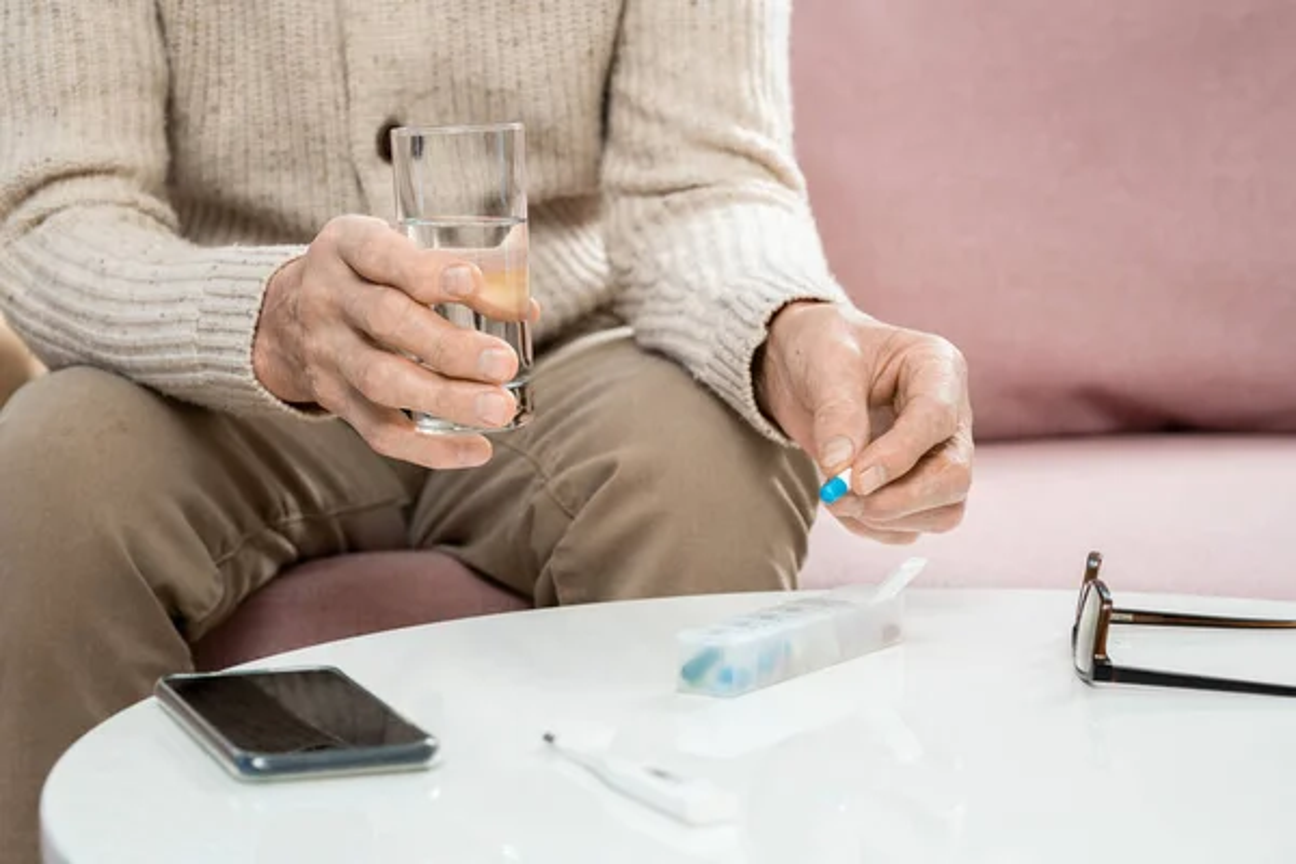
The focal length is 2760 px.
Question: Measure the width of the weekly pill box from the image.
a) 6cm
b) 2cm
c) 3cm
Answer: c)

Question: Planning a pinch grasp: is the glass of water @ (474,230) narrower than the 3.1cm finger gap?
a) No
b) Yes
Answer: a)

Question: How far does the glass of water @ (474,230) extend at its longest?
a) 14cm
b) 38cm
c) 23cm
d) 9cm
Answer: a)

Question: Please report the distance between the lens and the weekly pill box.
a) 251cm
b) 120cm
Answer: b)

